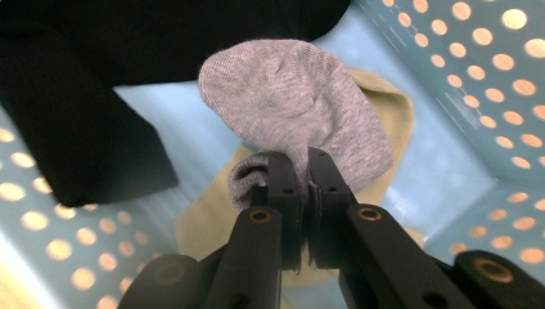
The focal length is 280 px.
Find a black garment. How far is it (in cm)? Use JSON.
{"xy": [84, 97], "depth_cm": 15.5}
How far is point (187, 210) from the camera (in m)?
0.178
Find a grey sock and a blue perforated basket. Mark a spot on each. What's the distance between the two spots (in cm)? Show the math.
Grey sock: pixel (296, 97), depth ≈ 12.0 cm
Blue perforated basket: pixel (476, 65), depth ≈ 13.8 cm
Offset across the image ≈ 9.4 cm
Depth offset = 13.8 - 12.0 = 1.8 cm
Distance = √(offset across the image² + depth offset²) = √(9.4² + 1.8²) = 9.6 cm
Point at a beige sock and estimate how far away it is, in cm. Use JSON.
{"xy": [206, 219], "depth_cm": 17.6}
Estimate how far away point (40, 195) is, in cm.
11.9
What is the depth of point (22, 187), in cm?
11.4
